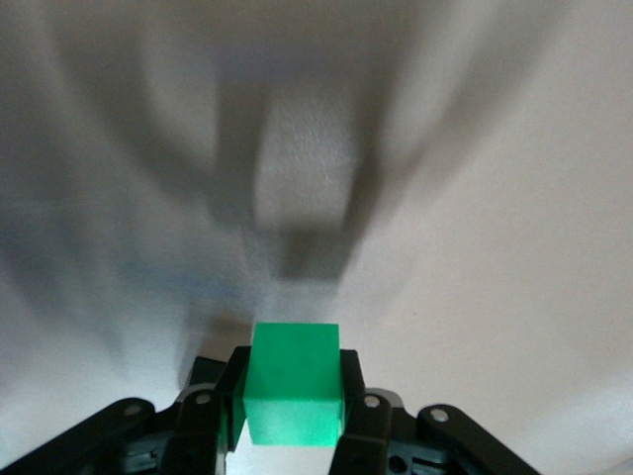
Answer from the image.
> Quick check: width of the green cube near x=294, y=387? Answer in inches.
1.3
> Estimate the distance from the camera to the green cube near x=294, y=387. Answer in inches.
4.9
